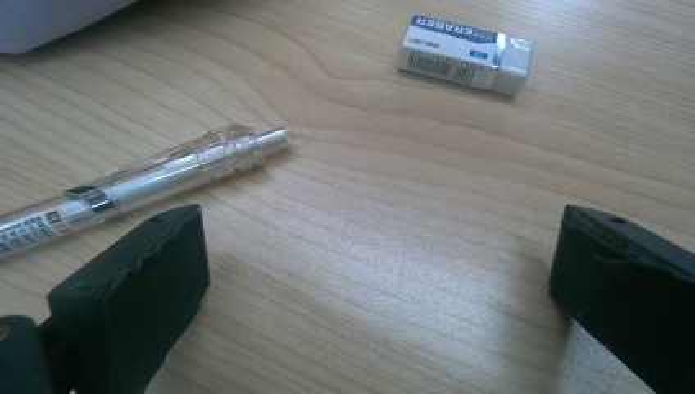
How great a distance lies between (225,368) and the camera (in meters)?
0.089

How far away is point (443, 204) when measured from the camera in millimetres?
108

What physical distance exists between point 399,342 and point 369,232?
3.1 centimetres

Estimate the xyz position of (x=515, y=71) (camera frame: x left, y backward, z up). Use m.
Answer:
(-0.056, -0.118, 0.042)

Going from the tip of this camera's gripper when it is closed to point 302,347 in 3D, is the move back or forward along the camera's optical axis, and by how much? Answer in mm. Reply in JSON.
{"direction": "back", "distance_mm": 22}

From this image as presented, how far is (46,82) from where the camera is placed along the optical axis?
0.426 feet

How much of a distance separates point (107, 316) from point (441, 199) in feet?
0.287

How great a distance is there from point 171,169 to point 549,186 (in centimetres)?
11.5

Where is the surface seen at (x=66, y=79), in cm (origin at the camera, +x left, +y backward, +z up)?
(10.4, -13.1, 4.3)

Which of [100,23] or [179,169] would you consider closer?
[179,169]

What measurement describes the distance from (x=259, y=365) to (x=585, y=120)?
12.9 cm

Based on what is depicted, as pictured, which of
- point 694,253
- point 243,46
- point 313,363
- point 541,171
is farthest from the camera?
point 243,46

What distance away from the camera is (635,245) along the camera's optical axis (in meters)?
0.065

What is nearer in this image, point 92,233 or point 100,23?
point 92,233

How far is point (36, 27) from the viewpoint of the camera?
121mm

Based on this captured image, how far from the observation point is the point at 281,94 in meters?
0.127

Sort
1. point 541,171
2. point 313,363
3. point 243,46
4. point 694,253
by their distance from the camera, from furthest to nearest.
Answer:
point 243,46, point 541,171, point 313,363, point 694,253

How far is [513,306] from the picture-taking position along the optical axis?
9.5 cm

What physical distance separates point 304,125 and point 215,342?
71mm

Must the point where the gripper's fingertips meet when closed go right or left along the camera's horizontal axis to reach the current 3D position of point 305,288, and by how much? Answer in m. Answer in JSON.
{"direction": "left", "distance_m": 0.020}

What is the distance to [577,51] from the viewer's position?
136mm

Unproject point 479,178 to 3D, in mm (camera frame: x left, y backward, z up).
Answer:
(-42, -112, 6)

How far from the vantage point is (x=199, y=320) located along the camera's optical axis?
93 millimetres

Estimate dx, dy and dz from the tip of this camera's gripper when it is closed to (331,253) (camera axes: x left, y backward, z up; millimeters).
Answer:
(13, 11, -10)

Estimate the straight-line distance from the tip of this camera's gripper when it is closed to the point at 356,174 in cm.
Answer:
1.5

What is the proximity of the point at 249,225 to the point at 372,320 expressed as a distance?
4.4 cm

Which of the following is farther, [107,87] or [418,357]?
[107,87]
